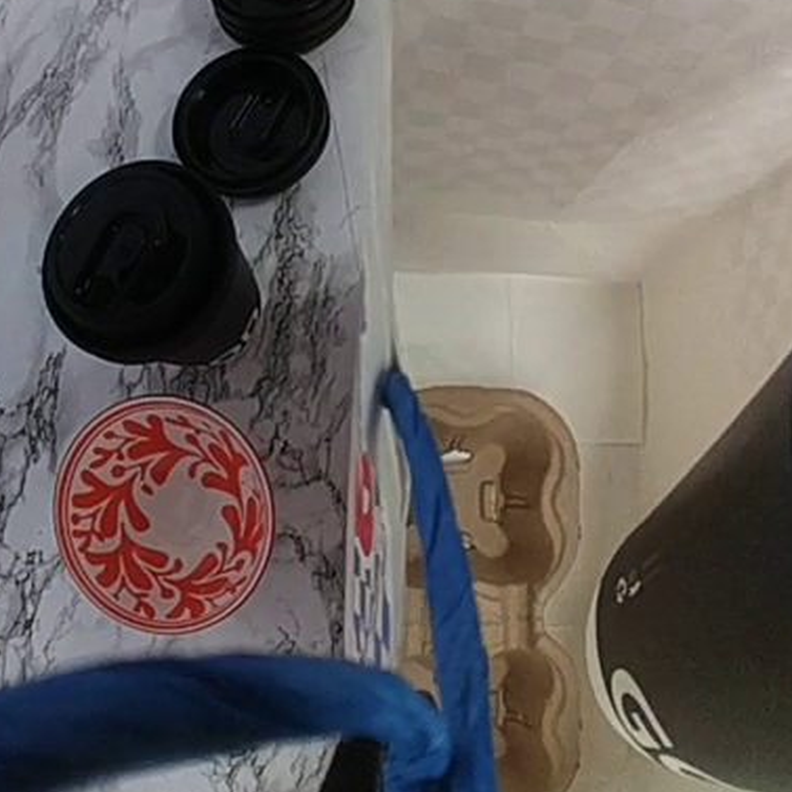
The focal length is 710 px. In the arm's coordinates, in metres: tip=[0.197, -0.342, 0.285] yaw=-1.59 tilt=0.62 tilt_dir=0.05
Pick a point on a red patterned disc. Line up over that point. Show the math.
Red patterned disc: pixel (162, 507)
Spot straight below the gripper: (422, 554)
Offset right in the image ≈ -0.137 m
Offset up in the image ≈ 0.024 m
Image right, in the arm's axes = (cos(yaw), sin(yaw)) = (cos(-1.59), sin(-1.59)) = (-0.019, -1.000)
Image up, in the arm's axes = (-sin(yaw), cos(yaw)) = (1.000, -0.019)
Move = offset right * image right + offset up * image up = -0.137 * (-0.019, -1.000) + 0.024 * (1.000, -0.019) = (0.027, 0.137) m
New position = tip + move = (0.197, -0.342) + (0.027, 0.137) = (0.224, -0.205) m
Distance to move = sqrt(0.027^2 + 0.137^2) = 0.140 m
Lined up before moving (within 0.02 m)? 0.140 >= 0.02, so no
